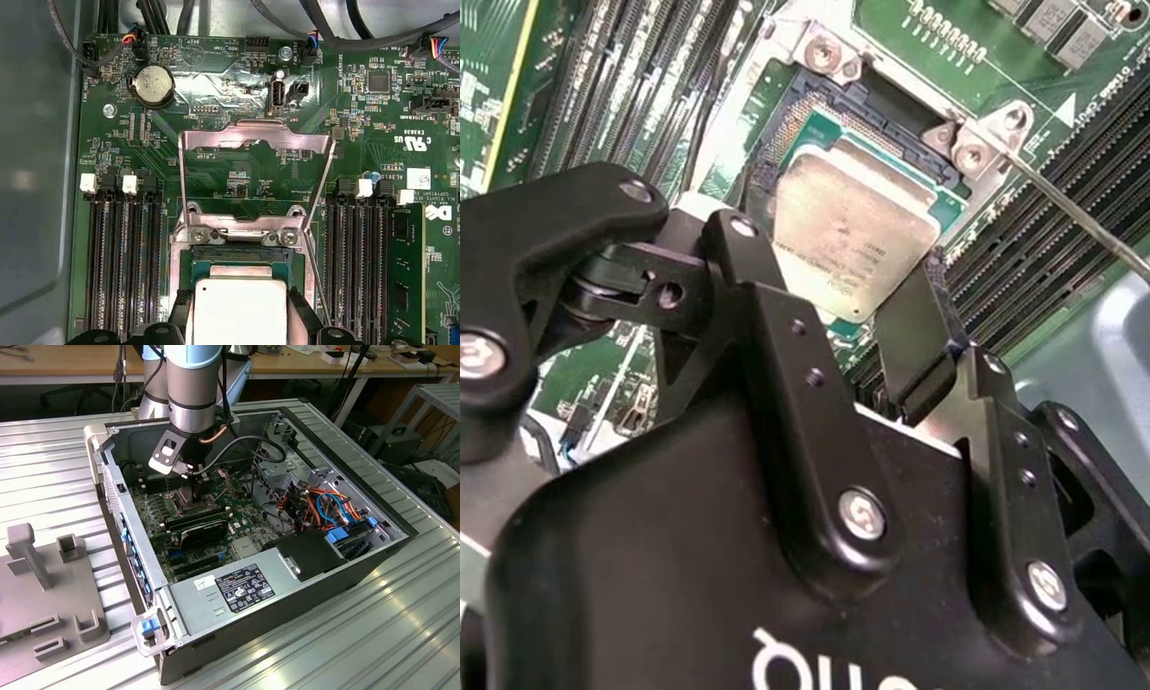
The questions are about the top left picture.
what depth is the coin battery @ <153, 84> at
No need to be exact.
181 mm
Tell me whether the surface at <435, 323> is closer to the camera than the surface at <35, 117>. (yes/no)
no
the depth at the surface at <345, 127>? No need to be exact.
187 mm
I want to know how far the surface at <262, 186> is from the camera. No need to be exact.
183 mm
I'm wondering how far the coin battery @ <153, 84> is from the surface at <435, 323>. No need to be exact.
197 mm
